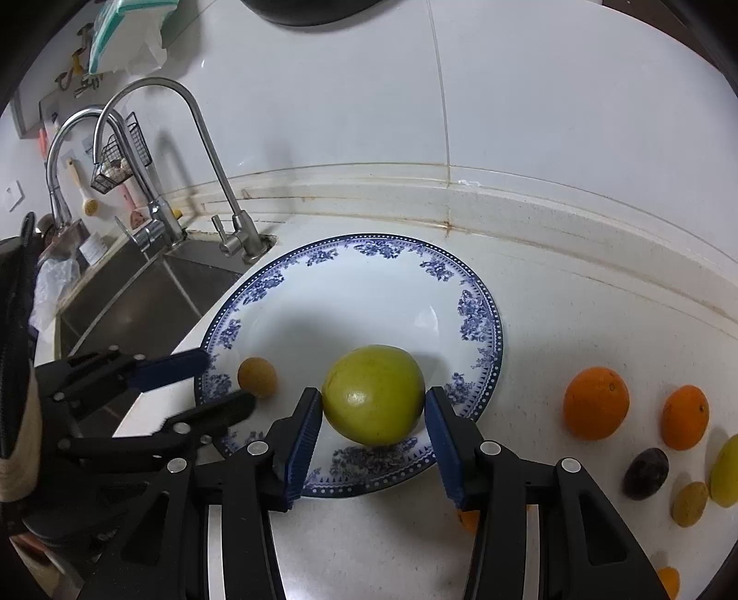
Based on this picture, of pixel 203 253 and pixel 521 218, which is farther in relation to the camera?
pixel 203 253

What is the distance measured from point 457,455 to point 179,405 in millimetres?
210

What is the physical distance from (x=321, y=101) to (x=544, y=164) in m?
0.23

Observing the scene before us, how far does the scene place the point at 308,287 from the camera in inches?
9.32

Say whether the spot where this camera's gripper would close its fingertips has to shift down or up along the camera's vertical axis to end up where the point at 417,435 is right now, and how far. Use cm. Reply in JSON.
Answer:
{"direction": "down", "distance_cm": 2.3}

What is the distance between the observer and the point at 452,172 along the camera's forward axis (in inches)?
9.57

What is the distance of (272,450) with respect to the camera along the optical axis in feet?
0.23

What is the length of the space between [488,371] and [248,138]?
1.331 ft

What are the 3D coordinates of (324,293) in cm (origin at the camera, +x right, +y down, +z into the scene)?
(-4.0, -1.9, 22.9)

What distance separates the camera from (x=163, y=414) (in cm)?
17.5

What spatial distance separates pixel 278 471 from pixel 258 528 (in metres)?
0.02

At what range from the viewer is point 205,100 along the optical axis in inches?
11.03

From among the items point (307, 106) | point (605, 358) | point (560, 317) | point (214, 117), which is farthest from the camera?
point (214, 117)

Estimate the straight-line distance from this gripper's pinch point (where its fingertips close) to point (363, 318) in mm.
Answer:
84

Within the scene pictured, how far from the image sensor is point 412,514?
0.12 metres

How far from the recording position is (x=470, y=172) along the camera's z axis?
0.23 m

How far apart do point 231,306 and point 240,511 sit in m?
0.21

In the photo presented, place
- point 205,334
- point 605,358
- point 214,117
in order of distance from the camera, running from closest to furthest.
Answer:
point 605,358
point 205,334
point 214,117

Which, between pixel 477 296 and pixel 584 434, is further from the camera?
pixel 477 296

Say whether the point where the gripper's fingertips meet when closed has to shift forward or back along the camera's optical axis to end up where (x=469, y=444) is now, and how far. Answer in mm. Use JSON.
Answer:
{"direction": "back", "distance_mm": 56}

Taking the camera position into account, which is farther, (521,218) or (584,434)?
(521,218)

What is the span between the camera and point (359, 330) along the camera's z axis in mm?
198

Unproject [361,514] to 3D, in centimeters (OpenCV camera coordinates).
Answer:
(-0.6, 9.9, 11.9)

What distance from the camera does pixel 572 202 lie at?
0.644 ft

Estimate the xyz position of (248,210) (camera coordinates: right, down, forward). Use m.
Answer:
(-0.199, -0.171, 0.403)

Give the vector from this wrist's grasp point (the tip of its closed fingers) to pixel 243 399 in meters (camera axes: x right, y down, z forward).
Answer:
(-0.069, 0.007, 0.005)

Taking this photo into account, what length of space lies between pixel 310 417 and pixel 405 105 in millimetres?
265
